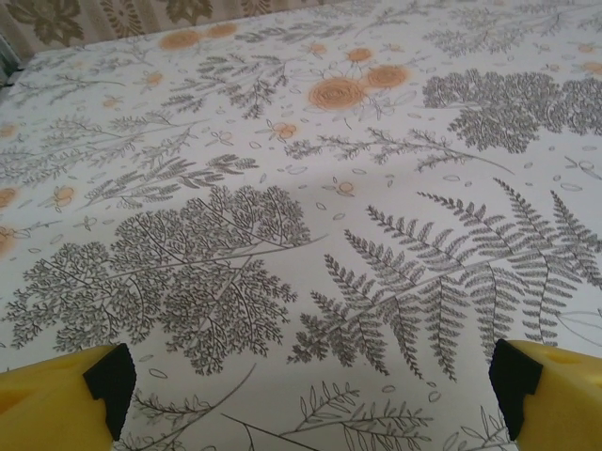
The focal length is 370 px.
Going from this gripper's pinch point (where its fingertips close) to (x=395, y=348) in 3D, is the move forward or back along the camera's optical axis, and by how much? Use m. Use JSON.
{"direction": "forward", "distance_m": 0.057}

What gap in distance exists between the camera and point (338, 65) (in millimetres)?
289

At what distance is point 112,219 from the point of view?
0.213 meters

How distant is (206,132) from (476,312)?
0.655ft

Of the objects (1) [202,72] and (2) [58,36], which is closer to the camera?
(1) [202,72]

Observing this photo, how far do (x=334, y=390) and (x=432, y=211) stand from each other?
0.103m

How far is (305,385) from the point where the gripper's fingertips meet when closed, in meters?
0.060

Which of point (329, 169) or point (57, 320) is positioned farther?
point (329, 169)

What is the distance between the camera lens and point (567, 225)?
0.178 meters

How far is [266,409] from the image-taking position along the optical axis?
0.142 metres

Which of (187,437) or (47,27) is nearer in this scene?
(187,437)

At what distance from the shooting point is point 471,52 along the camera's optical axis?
0.924 feet

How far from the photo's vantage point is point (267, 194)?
0.211 m

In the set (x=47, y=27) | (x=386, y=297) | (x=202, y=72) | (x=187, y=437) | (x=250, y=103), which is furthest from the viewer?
(x=47, y=27)

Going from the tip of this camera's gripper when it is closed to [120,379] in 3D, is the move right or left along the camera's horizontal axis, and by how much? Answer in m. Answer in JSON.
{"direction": "left", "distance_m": 0.047}

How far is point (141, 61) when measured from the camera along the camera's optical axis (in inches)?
12.95

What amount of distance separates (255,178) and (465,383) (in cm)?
15.1

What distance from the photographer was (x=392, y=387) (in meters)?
0.142

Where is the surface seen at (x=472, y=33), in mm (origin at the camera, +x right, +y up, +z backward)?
(139, 159, -298)

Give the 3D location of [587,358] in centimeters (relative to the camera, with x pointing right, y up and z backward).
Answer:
(6.0, -2.8, -7.7)

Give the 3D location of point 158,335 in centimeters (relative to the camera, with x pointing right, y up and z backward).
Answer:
(-6.6, -5.0, -16.5)

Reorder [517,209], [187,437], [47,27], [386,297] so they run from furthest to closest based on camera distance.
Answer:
[47,27], [517,209], [386,297], [187,437]

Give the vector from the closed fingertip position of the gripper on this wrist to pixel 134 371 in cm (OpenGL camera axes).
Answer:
(-4.7, -0.5, -0.4)

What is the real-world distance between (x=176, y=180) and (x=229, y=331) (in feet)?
0.357

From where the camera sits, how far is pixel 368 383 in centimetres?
14.4

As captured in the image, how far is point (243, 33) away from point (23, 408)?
1.150 feet

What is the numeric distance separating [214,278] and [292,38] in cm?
24.2
